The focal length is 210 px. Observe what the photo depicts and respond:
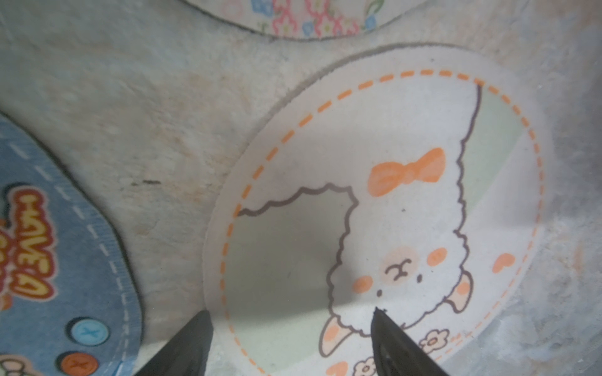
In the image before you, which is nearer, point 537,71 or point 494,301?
point 537,71

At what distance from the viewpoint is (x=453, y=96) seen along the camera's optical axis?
0.265ft

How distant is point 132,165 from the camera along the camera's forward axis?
0.222ft

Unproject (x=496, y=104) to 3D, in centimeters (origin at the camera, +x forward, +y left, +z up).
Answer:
(8.5, -8.2, 3.4)

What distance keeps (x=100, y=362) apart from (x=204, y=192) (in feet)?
0.28

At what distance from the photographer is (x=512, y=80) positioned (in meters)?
0.08

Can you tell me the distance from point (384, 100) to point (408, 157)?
2.4 centimetres

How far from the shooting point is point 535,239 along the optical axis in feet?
0.39

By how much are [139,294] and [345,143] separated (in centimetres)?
9.7

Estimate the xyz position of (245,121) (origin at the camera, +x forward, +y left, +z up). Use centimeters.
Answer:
(7.0, 1.6, 2.2)

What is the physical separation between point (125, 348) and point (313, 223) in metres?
0.09

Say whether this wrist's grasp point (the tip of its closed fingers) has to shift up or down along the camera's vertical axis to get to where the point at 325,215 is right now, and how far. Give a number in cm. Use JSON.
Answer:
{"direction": "up", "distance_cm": 4.2}

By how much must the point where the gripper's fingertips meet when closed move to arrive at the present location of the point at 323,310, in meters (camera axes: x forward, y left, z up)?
(0.009, -0.014, -0.004)

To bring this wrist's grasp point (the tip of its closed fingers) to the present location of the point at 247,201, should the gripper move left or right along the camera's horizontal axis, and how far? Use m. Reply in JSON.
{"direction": "left", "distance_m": 0.018}

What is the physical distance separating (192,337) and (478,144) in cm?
13.4

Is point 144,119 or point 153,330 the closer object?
point 144,119

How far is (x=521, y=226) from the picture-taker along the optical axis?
11.1cm

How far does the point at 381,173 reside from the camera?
0.09m

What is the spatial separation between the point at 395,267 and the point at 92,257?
0.12 m

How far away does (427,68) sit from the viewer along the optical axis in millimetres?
75

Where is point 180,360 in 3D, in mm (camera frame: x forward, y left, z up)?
(67, 36, -50)

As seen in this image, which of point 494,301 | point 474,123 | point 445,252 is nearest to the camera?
point 474,123

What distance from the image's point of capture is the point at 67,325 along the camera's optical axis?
0.08m

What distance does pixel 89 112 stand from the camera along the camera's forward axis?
0.06m

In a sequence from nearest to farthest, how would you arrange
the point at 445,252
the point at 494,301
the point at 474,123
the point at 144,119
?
the point at 144,119, the point at 474,123, the point at 445,252, the point at 494,301

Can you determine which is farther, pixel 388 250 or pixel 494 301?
pixel 494 301

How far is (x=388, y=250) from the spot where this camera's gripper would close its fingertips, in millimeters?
51
